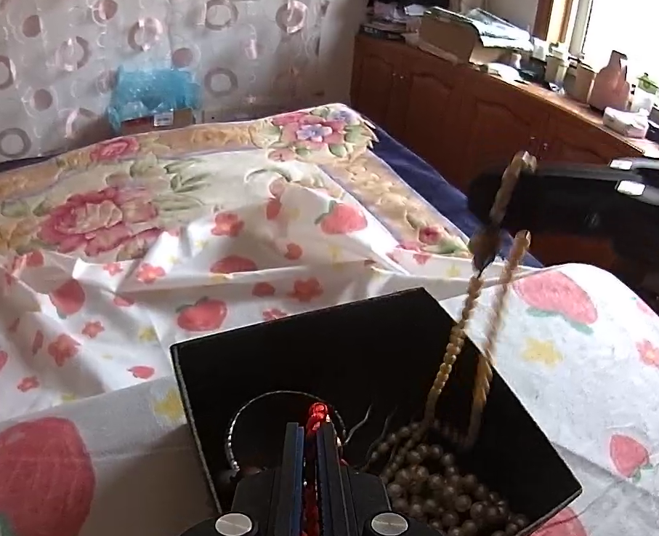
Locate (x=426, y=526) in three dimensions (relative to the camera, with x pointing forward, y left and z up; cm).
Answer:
(7.3, -1.9, -4.8)

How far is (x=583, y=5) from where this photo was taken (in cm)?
146.0

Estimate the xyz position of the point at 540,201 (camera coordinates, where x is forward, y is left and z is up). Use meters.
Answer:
(0.111, -0.057, 0.019)

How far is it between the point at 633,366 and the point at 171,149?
1.127 metres

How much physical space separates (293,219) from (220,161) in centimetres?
42.6

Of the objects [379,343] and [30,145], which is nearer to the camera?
[379,343]

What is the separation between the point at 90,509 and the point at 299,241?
2.015 feet

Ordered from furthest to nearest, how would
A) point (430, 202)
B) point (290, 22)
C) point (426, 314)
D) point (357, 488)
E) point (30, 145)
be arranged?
point (290, 22), point (30, 145), point (430, 202), point (426, 314), point (357, 488)

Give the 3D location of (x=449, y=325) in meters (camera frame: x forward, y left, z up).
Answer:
(0.205, -0.057, -0.026)

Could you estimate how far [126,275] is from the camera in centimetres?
68.9

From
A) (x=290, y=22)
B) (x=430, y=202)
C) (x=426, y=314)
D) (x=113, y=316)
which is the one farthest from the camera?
(x=290, y=22)

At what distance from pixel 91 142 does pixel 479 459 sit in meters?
1.935

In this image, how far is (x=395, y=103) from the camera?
1896mm

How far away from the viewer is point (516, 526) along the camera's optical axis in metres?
0.150

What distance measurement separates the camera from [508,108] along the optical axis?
4.545 ft

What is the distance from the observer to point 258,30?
5.726 ft

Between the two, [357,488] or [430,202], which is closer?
[357,488]

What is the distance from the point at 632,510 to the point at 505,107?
1464mm

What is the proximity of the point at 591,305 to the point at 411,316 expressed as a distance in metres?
0.209

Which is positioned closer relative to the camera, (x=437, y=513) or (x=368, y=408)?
(x=437, y=513)

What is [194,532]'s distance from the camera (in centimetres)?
6.9

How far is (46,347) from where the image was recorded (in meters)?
0.515

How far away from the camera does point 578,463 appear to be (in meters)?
0.206
